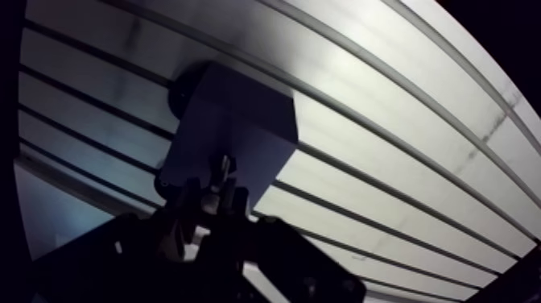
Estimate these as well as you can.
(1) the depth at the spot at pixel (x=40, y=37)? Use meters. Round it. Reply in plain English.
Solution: From where the picture was taken, the spot at pixel (x=40, y=37) is about 0.22m away.
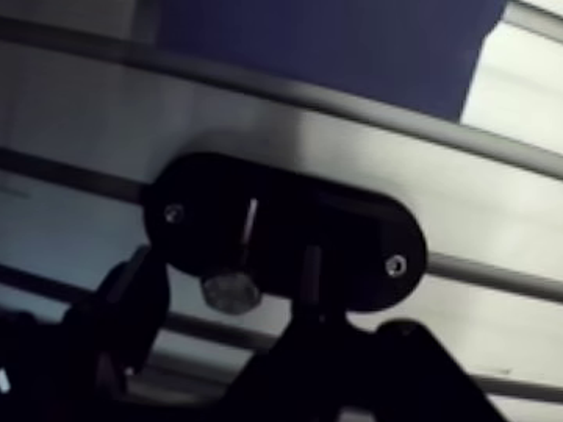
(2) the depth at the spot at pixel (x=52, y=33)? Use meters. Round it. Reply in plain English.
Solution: From where the picture was taken, the spot at pixel (x=52, y=33) is about 0.21m away.
